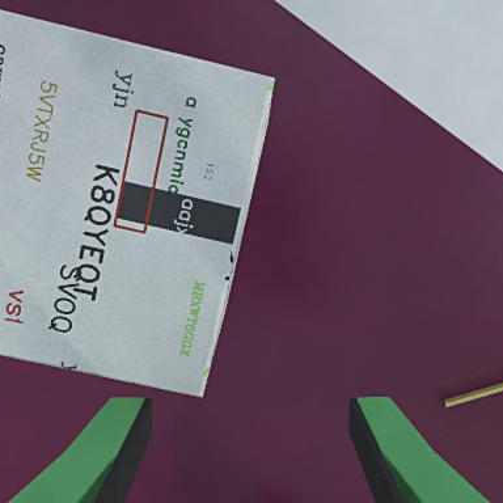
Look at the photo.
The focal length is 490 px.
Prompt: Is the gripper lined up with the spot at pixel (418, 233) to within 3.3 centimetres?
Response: No

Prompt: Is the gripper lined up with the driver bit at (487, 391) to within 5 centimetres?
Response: No

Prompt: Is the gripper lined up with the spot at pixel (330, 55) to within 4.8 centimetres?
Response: No

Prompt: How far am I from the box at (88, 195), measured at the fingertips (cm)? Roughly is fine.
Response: Approx. 6 centimetres

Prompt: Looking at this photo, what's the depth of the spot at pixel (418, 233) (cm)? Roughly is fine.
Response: Approx. 18 centimetres

